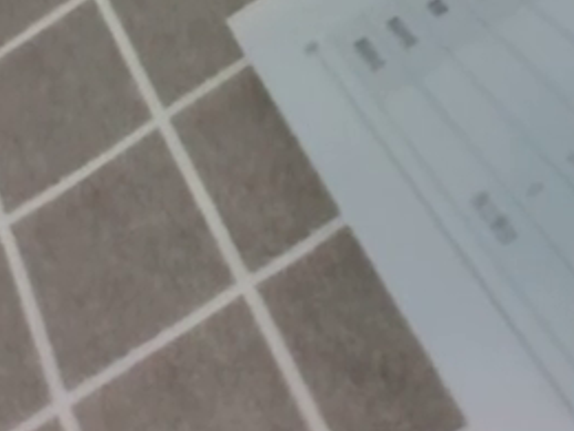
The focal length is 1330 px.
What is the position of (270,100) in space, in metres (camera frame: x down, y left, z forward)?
(-0.022, 0.003, 0.256)

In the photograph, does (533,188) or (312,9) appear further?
(312,9)

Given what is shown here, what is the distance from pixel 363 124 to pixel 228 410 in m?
0.053

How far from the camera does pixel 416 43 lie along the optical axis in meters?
0.236

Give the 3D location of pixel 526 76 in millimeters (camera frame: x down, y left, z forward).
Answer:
(-23, -40, 220)

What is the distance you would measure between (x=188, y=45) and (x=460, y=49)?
0.222 ft

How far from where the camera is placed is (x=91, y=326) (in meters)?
0.246

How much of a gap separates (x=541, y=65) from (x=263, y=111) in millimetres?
59

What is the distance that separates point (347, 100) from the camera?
235 mm

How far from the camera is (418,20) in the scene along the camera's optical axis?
240 millimetres

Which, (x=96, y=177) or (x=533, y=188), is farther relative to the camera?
(x=96, y=177)

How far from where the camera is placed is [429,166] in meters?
0.218

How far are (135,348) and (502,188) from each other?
72 mm

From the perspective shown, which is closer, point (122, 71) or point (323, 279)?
point (323, 279)

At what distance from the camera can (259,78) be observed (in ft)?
0.852

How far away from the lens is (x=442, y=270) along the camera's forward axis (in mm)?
210

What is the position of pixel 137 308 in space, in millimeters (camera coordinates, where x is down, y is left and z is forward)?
(17, 27, 243)

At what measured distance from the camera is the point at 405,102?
0.228 metres

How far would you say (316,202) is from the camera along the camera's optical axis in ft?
0.782
